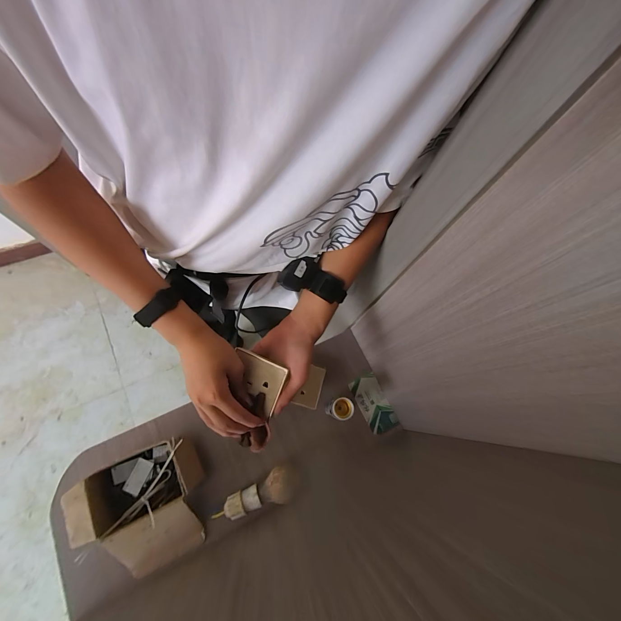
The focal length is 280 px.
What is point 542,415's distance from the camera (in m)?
0.28

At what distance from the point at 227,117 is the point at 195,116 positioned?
0.079 ft

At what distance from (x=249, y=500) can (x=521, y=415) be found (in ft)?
1.44

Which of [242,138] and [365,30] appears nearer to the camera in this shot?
[365,30]

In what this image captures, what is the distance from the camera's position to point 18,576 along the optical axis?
110.4cm

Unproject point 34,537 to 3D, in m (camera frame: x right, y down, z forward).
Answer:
(-1.099, 0.902, 1.133)

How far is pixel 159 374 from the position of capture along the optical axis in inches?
53.84

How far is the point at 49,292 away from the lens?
1421 mm

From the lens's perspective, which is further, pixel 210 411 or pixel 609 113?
pixel 210 411

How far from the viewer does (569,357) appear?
233 mm

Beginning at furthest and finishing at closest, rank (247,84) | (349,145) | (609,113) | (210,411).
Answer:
(210,411) → (349,145) → (247,84) → (609,113)

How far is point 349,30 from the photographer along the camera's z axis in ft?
0.56

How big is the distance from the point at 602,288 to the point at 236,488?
0.59 metres

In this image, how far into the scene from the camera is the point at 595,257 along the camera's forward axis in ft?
0.62

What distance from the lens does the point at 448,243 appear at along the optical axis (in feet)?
0.98

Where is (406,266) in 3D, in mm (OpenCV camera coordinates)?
(132, -61, 392)

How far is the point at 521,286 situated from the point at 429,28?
19.8 cm

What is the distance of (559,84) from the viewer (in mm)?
180

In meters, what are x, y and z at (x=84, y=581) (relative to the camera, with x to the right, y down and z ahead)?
(-0.367, 0.441, 0.462)

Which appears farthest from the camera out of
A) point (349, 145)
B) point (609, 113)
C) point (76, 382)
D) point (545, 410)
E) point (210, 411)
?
point (76, 382)

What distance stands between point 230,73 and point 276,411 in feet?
1.24

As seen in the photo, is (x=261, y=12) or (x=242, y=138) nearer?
(x=261, y=12)

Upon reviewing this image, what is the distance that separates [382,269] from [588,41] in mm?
302
